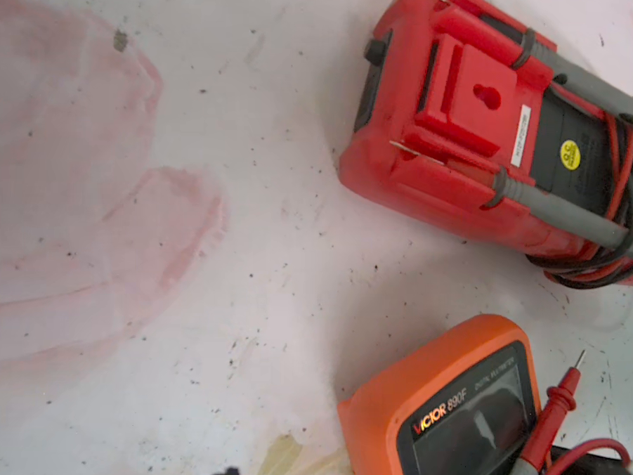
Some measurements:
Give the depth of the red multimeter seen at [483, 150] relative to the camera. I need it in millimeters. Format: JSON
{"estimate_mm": 174}
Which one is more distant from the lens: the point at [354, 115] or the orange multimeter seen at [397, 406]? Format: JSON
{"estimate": "point at [354, 115]"}
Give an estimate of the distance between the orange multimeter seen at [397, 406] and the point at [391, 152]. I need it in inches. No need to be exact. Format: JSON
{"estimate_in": 3}
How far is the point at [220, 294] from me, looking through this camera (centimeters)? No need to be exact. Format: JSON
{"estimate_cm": 18}
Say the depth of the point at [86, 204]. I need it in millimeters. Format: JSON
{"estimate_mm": 168}
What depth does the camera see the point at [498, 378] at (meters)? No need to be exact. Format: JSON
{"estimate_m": 0.17}
